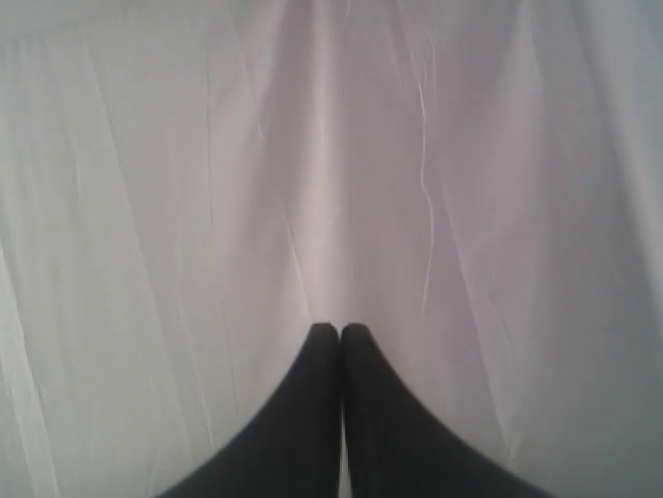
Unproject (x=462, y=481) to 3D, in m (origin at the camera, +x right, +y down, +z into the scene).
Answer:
(0.016, 0.030, 0.061)

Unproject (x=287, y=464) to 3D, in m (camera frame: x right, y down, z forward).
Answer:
(-0.006, 0.031, 0.066)

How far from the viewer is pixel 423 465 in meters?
0.065

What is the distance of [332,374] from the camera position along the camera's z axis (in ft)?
0.311

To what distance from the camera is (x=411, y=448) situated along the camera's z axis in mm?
70

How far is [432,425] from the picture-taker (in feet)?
0.250

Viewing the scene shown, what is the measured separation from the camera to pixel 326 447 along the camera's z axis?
7.8 centimetres

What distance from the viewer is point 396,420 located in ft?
0.254

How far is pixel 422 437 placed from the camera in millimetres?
73

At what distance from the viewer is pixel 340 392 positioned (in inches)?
3.85

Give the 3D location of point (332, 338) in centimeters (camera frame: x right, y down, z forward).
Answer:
(0.0, 2.4, 10.9)

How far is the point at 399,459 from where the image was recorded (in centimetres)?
6.7
